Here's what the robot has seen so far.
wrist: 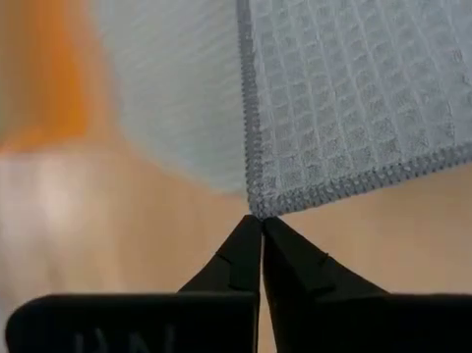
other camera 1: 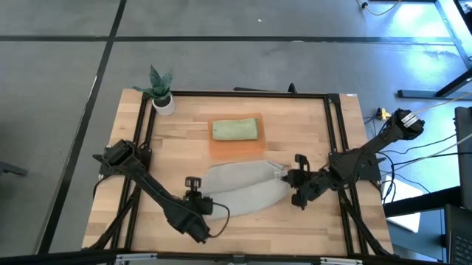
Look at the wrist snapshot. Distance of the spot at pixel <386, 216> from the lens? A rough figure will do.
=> 166 mm
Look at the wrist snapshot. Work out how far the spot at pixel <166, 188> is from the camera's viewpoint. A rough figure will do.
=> 230 mm
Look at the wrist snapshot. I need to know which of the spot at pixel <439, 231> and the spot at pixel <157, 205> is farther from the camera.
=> the spot at pixel <157, 205>
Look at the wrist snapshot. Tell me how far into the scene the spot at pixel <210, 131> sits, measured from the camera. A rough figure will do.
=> 203 mm
